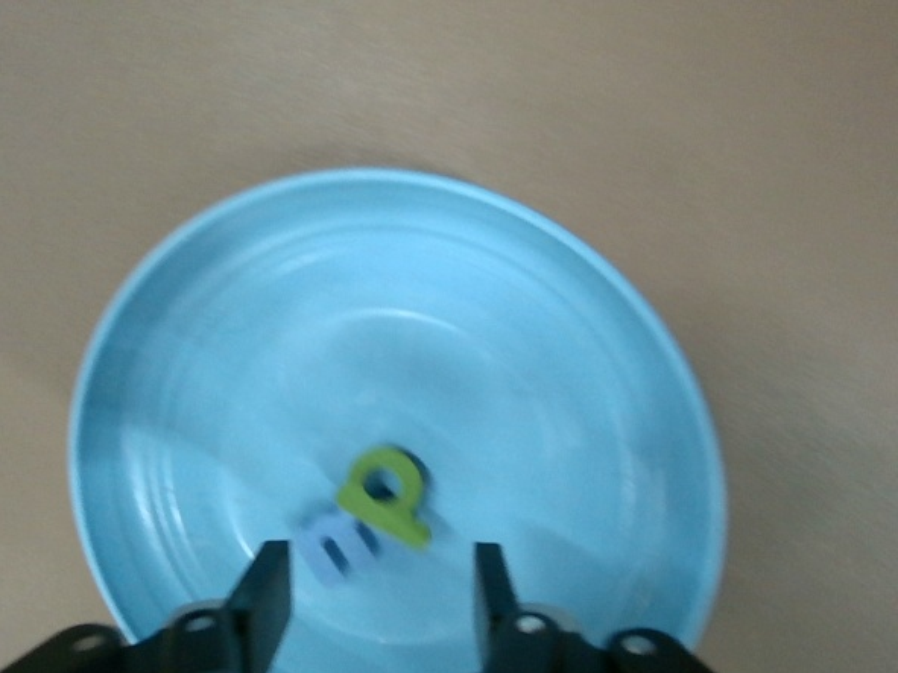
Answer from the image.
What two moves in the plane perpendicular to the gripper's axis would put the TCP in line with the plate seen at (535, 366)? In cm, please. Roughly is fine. 5 cm to the right, 6 cm up
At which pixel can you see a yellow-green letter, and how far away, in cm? (386, 496), 19 cm
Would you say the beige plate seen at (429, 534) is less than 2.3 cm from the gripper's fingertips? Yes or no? not in the image
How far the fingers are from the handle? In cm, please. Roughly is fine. not in view
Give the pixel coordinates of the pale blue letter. (332, 549)
